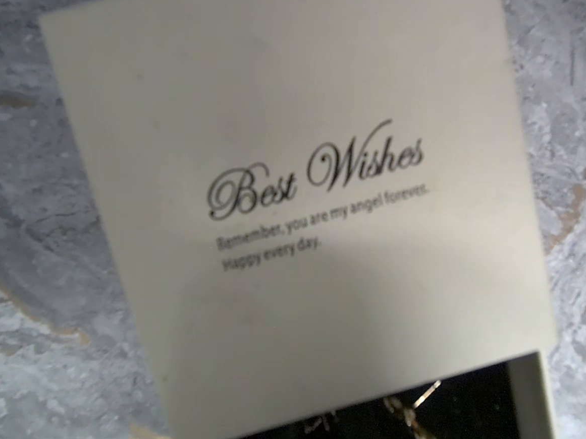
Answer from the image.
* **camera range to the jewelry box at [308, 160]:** 0.061 m.
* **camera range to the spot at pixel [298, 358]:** 0.066 m.
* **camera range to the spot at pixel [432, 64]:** 0.059 m.
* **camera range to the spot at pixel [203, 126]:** 0.062 m.
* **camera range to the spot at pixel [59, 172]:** 0.101 m.
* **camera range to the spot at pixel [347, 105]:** 0.060 m.
